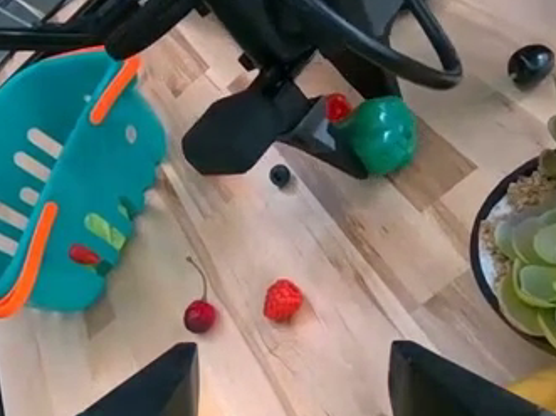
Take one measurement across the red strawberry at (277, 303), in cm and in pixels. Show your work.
True size ~ 2.7 cm
Edges: (267, 317), (294, 285)
Size in pixels = sqrt((294 - 267)**2 + (317 - 285)**2) = 42 px
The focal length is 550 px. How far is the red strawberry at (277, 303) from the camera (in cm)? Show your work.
Depth = focal length * true size / size in pixels = 550 * 2.7 / 42 = 35.4 cm
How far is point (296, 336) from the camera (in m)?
0.347
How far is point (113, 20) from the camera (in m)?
0.627
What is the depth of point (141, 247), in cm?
45.3
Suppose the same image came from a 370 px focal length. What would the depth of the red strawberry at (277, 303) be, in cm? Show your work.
Depth = focal length * true size / size in pixels = 370 * 2.7 / 42 = 23.8 cm
